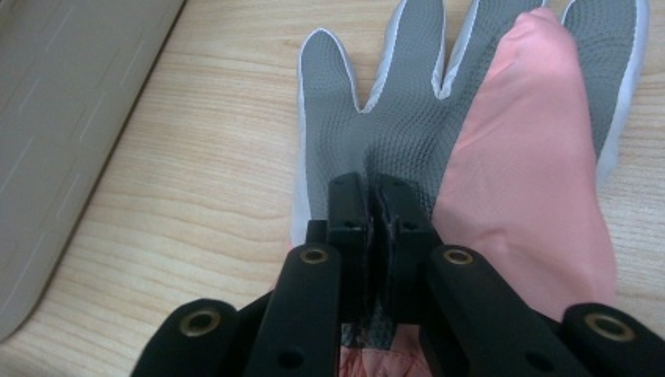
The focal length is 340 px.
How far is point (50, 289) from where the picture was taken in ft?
0.543

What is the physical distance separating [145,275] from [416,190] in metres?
0.127

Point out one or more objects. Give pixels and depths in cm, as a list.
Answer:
- bin (71, 101): 16.3 cm

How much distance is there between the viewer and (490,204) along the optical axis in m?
0.097

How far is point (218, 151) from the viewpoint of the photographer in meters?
0.170

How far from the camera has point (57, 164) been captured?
0.527ft

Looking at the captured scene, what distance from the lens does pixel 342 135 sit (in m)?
0.113

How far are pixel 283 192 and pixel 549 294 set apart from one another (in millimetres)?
104

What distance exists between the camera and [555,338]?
49 millimetres

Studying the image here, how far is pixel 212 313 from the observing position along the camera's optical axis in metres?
0.058

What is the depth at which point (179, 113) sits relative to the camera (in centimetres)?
18.8

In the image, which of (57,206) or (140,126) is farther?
(140,126)

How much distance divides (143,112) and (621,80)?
21.6cm

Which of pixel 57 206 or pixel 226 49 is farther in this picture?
pixel 226 49

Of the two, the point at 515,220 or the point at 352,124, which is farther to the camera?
the point at 352,124

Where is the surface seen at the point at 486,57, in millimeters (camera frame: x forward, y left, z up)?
(111, -51, 43)

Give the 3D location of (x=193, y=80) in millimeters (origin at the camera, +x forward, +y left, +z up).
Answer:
(196, 80, 62)

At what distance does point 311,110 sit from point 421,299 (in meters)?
0.076
